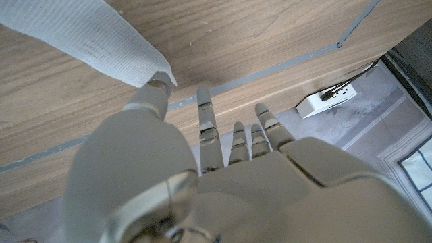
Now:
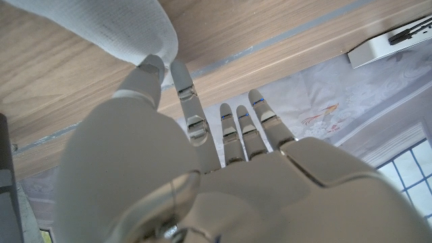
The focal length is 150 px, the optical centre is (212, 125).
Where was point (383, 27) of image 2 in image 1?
[313, 87]
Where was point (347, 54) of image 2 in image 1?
[296, 107]
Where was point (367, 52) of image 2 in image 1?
[308, 106]
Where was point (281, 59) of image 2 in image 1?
[235, 106]
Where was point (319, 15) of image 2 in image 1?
[249, 73]
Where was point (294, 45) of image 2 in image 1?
[241, 95]
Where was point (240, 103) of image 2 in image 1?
hidden
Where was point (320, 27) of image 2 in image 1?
[255, 82]
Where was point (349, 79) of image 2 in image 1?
[301, 127]
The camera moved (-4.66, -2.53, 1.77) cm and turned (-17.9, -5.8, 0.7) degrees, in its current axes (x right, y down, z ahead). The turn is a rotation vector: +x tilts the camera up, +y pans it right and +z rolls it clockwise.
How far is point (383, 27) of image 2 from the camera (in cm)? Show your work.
In image 1: (313, 87)
Lens distortion: small, but non-square pixels can throw off triangulation
Depth by eye: about 30.3 cm
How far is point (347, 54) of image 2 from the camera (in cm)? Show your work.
In image 1: (296, 107)
Lens distortion: small, but non-square pixels can throw off triangulation
Depth by eye: about 41.6 cm
